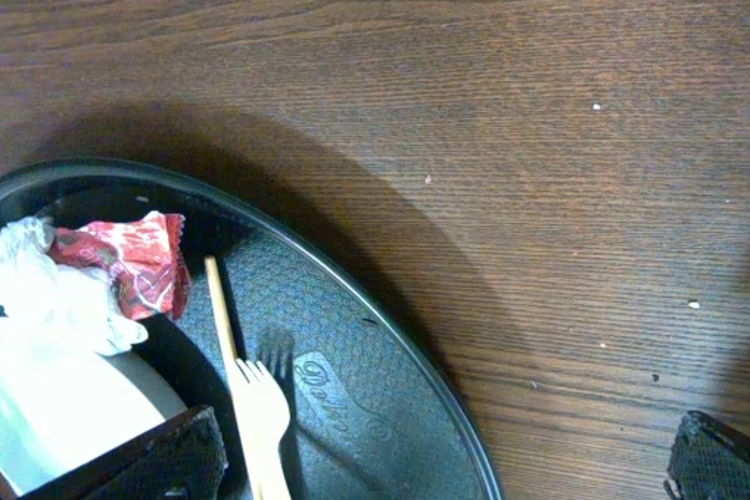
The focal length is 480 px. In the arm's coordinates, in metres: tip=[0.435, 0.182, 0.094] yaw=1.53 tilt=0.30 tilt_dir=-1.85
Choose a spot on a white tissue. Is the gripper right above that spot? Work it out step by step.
White tissue: pixel (53, 295)
Where the gripper would land: (523, 259)
Error right in the image ≈ -0.231 m
Error up in the image ≈ -0.037 m
Image right, in the arm's axes = (cos(yaw), sin(yaw)) = (cos(1.53), sin(1.53)) = (0.041, 0.999)
Image up, in the arm's axes = (-sin(yaw), cos(yaw)) = (-0.999, 0.041)
Move = error right × image right + error up × image up = -0.231 × (0.041, 0.999) + (-0.037) × (-0.999, 0.041) = (0.027, -0.232) m
New position = tip + move = (0.435, 0.182) + (0.027, -0.232) = (0.462, -0.050) m
Length of the move = √(0.027² + (-0.232)²) = 0.234 m
Lined up (within 0.02 m)? 0.234 ≥ 0.02, so no
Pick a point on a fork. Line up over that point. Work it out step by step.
Fork: pixel (265, 407)
Where the gripper would land: (523, 259)
Error right in the image ≈ -0.129 m
Error up in the image ≈ -0.096 m
Image right, in the arm's axes = (cos(yaw), sin(yaw)) = (cos(1.53), sin(1.53)) = (0.041, 0.999)
Image up, in the arm's axes = (-sin(yaw), cos(yaw)) = (-0.999, 0.041)
Move = error right × image right + error up × image up = -0.129 × (0.041, 0.999) + (-0.096) × (-0.999, 0.041) = (0.091, -0.133) m
New position = tip + move = (0.435, 0.182) + (0.091, -0.133) = (0.526, 0.049) m
Length of the move = √(0.091² + (-0.133)²) = 0.161 m
Lined up to begin with (within 0.02 m)? 0.161 ≥ 0.02, so no
